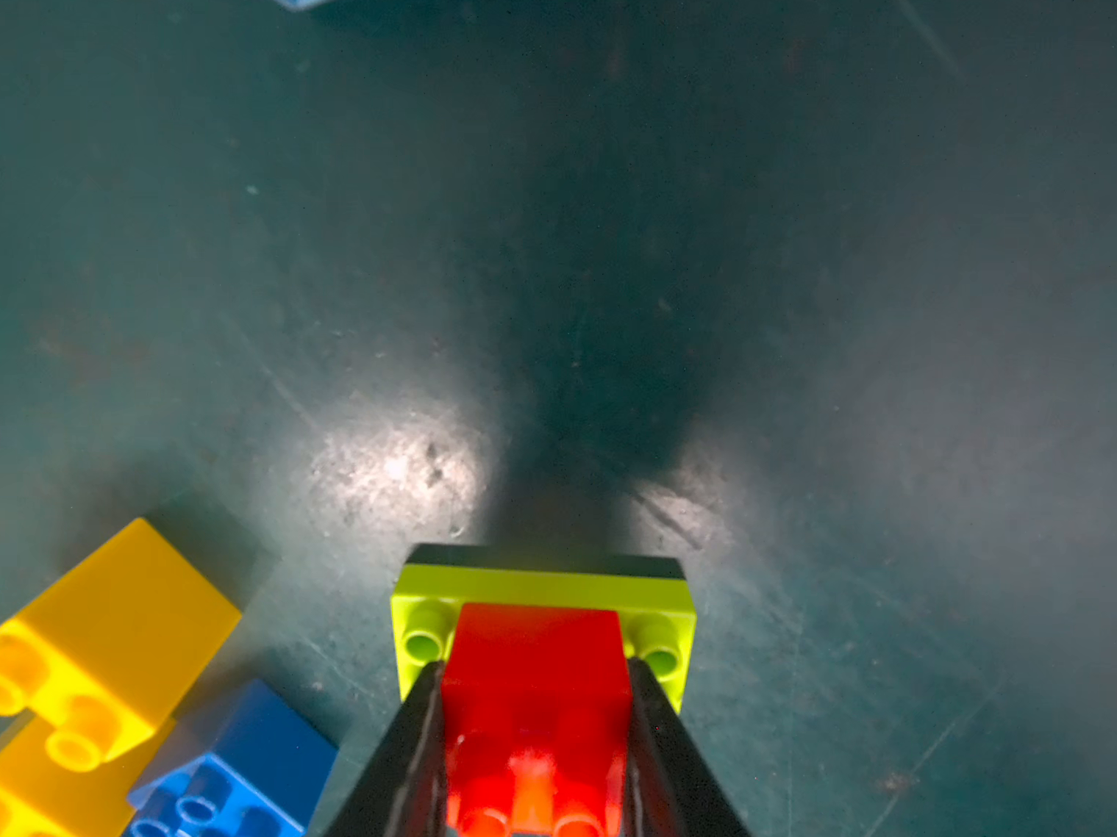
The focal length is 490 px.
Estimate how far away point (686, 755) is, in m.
0.073
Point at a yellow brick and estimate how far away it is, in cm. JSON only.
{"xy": [101, 653], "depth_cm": 9.4}
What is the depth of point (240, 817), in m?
0.116
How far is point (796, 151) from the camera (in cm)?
7.9
